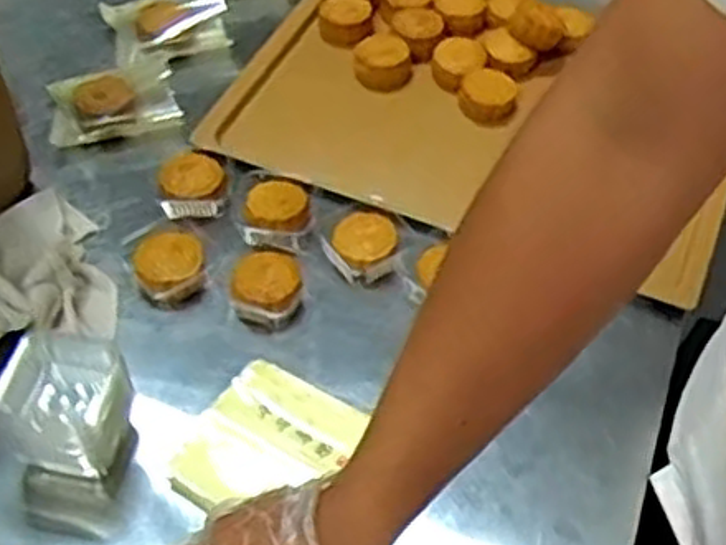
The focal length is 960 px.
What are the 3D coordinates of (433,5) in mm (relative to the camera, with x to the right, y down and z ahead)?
(69, -255, 923)

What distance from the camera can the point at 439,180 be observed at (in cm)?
90.6

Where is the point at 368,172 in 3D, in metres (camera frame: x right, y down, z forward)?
(0.007, -0.091, 0.884)

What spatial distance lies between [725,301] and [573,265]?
0.29 m

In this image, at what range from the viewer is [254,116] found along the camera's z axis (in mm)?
862

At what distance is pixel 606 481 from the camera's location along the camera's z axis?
0.64 metres

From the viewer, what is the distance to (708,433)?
56.3cm

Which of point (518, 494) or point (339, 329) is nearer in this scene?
point (518, 494)

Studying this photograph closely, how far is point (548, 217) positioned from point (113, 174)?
1.681 ft

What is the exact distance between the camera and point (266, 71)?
89.0 centimetres

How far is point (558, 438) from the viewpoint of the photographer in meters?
0.64

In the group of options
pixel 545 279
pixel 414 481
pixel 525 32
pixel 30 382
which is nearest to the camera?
pixel 545 279

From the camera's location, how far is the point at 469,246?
1.370 ft

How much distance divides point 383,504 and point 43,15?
65.5cm

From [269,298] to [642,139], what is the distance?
0.38 metres

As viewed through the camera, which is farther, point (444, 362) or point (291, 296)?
point (291, 296)

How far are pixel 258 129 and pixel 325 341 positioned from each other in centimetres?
24.2

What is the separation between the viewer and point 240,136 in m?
0.85

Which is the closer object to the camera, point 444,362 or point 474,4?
point 444,362

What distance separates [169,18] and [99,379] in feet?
1.31

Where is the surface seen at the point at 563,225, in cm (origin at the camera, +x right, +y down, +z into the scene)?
(8.4, -2.0, 39.4)

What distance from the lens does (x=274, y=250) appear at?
2.364 feet

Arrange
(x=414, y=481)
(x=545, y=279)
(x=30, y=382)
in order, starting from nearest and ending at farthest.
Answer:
(x=545, y=279) < (x=414, y=481) < (x=30, y=382)
